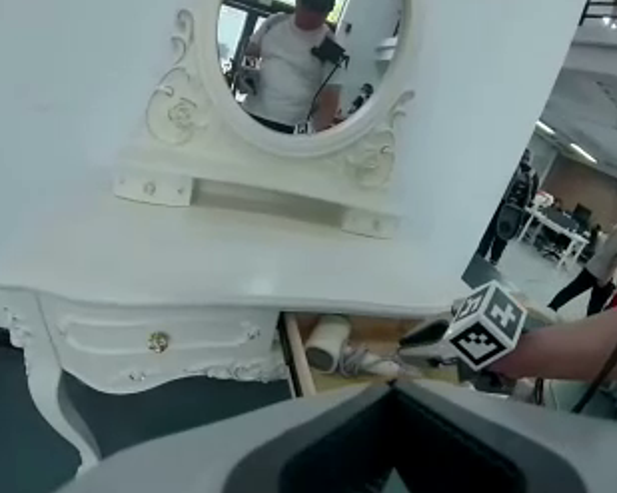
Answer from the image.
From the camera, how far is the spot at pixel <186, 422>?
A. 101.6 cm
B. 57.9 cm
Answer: A
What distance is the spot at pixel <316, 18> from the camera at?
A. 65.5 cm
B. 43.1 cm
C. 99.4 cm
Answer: A
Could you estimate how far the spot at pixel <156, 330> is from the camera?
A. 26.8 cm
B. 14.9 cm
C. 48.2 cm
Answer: C
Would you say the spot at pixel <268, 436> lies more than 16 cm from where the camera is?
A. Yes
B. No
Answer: B
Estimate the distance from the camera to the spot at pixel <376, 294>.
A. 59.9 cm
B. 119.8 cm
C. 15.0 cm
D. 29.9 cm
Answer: A
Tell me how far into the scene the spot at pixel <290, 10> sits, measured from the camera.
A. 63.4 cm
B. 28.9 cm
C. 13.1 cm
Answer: A
